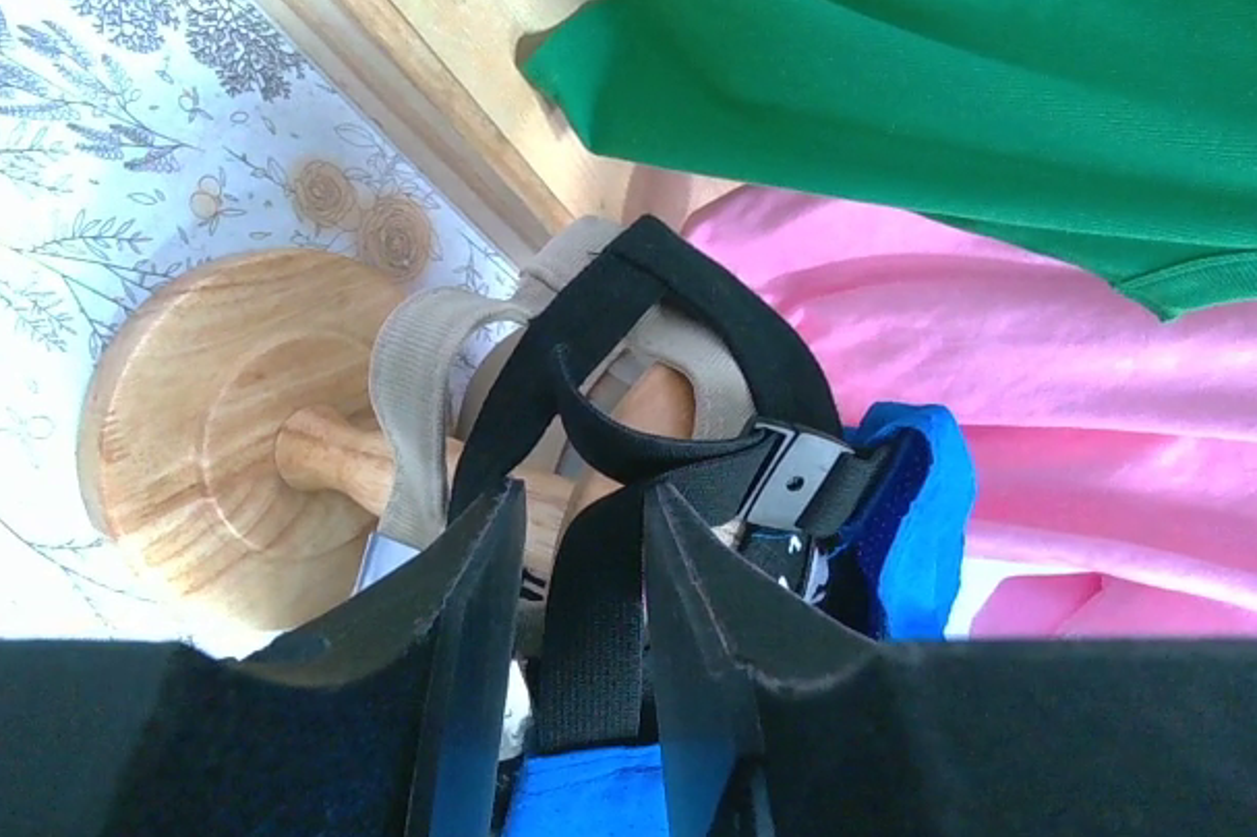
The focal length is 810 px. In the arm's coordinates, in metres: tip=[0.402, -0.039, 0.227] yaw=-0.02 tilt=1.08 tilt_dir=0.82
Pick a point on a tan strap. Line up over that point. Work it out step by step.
Tan strap: at (419, 363)
Going straight down, the gripper lands at: (130, 392)
Offset right in the image ≈ -0.014 m, after correcting for the viewing angle (in raw pixels, the point is right of the landing spot)
Offset up in the image ≈ 0.024 m
Image right, in the arm's axes = (cos(yaw), sin(yaw)) = (cos(-0.02), sin(-0.02)) = (1.000, -0.020)
Image up, in the arm's axes = (-sin(yaw), cos(yaw)) = (0.020, 1.000)
Move = offset right · image right + offset up · image up = -0.014 · (1.000, -0.020) + 0.024 · (0.020, 1.000) = (-0.014, 0.024) m
Goal = tip + move = (0.402, -0.039) + (-0.014, 0.024) = (0.388, -0.015) m
Length of the move = √((-0.014)² + 0.024²) = 0.028 m
Lined up to begin with (within 0.02 m)? 0.028 ≥ 0.02, so no
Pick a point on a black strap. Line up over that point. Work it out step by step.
Black strap: at (595, 614)
Going straight down, the gripper lands at: (130, 392)
Offset right in the image ≈ 0.007 m
Offset up in the image ≈ -0.026 m
Image right, in the arm's axes = (cos(yaw), sin(yaw)) = (cos(-0.02), sin(-0.02)) = (1.000, -0.020)
Image up, in the arm's axes = (-sin(yaw), cos(yaw)) = (0.020, 1.000)
Move = offset right · image right + offset up · image up = 0.007 · (1.000, -0.020) + (-0.026) · (0.020, 1.000) = (0.006, -0.026) m
Goal = tip + move = (0.402, -0.039) + (0.006, -0.026) = (0.408, -0.065) m
Length of the move = √(0.006² + (-0.026)²) = 0.027 m
Lined up to begin with (within 0.02 m)? 0.027 ≥ 0.02, so no
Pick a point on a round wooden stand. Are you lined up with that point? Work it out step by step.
Round wooden stand: at (222, 427)
Going straight down, the gripper lands at: (130, 392)
Offset right in the image ≈ 0.028 m
Offset up in the image ≈ -0.015 m
Image right, in the arm's axes = (cos(yaw), sin(yaw)) = (cos(-0.02), sin(-0.02)) = (1.000, -0.020)
Image up, in the arm's axes = (-sin(yaw), cos(yaw)) = (0.020, 1.000)
Move = offset right · image right + offset up · image up = 0.028 · (1.000, -0.020) + (-0.015) · (0.020, 1.000) = (0.028, -0.016) m
Goal = tip + move = (0.402, -0.039) + (0.028, -0.016) = (0.430, -0.055) m
Length of the move = √(0.028² + (-0.016)²) = 0.032 m
Lined up (within 0.02 m)? 0.032 ≥ 0.02, so no
